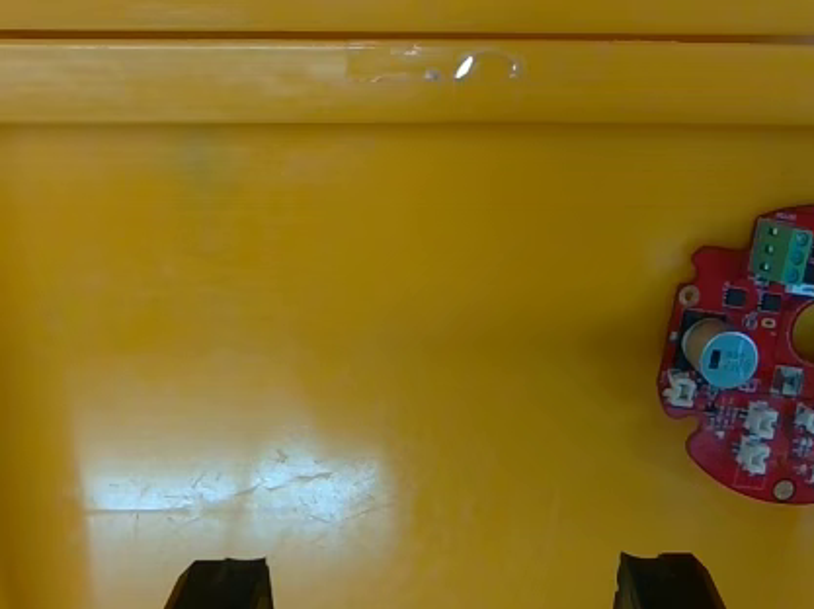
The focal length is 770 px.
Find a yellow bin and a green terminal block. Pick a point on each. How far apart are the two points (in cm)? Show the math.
Yellow bin: pixel (366, 102), depth: about 14.1 cm
Green terminal block: pixel (781, 252), depth: about 21.6 cm
Gap across the image: about 11.3 cm
Depth gap = 21.6 - 14.1 = 7.5 cm
Straight-line distance = sqrt(gap across the image^2 + depth gap^2) = sqrt(11.3^2 + 7.5^2) = 13.6 cm
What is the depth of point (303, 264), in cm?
21.9
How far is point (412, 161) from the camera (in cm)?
21.1
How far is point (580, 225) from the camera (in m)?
0.218
